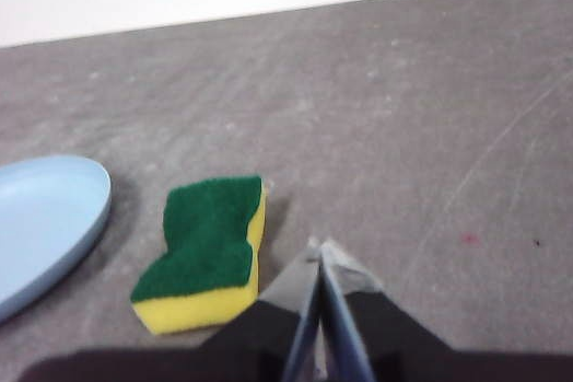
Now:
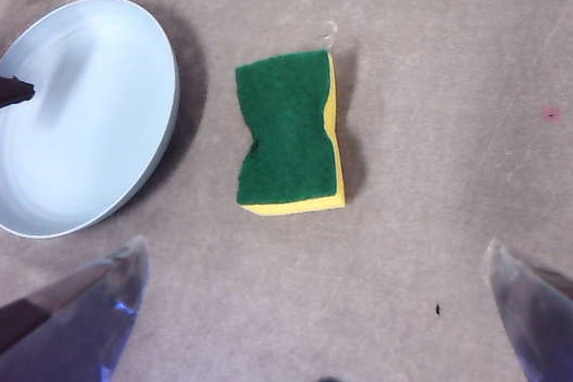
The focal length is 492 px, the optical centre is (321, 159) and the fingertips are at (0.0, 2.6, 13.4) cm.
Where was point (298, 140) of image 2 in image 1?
[217, 237]
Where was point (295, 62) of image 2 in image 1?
[229, 184]
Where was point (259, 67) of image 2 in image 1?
[193, 187]
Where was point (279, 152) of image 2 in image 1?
[193, 248]
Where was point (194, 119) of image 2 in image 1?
[108, 255]
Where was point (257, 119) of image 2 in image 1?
[178, 231]
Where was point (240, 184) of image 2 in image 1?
[139, 282]
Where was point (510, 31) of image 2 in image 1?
[426, 183]
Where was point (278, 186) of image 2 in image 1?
[183, 274]
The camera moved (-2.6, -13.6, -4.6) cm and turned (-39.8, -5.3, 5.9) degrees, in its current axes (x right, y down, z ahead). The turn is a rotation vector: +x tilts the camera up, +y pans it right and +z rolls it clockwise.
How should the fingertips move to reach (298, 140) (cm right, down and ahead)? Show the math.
Same point in image 1: (217, 237)
Lens distortion: small
With the camera's turn undone = (217, 237) rotated by (39.8, 5.3, -5.9) degrees = (244, -122)
Parallax in y = -122 - 140 = -262 px
Pixels from centre = -122 - 159 = -281 px
Depth = (focal length · move down - pixels from centre · move ahead) / parallax = (492 · (-13.6) - (-281) · (-4.6)) / (-262) = (-6691.2 - 1292.6) / (-262) = -7983.8 / (-262) = 30.5 cm
Right of the camera = (x - centre x) · depth / focal length = (298 - 321) · 30.5 / 492 = -1.4 cm
Down from the camera = (y - centre y) · depth / focal length = (140 - 159) · 30.5 / 492 = -1.2 cm
Offset = (right, down, depth) - fingertips = (-1.4, -1.2, 30.5) - (0.0, 2.6, 13.4) = (-1.4, -3.8, 17.1) cm
Between the fingers? no
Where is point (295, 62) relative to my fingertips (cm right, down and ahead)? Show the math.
Same point in image 1: (229, 184)
Lens distortion: small
With the camera's turn undone = (229, 184) rotated by (39.8, 5.3, -5.9) degrees = (244, -197)
Parallax in y = -197 - 62 = -259 px
Pixels from centre = -197 - 159 = -356 px
Depth = (focal length · move down - pixels from centre · move ahead) / parallax = (492 · (-13.6) - (-356) · (-4.6)) / (-259) = (-6691.2 - 1637.6) / (-259) = -8328.8 / (-259) = 32.2 cm
Right of the camera = (x - centre x) · depth / focal length = (295 - 321) · 32.2 / 492 = -1.7 cm
Down from the camera = (y - centre y) · depth / focal length = (62 - 159) · 32.2 / 492 = -6.3 cm
Offset = (right, down, depth) - fingertips = (-1.7, -6.3, 32.2) - (0.0, 2.6, 13.4) = (-1.7, -8.9, 18.8) cm
Between the fingers? no
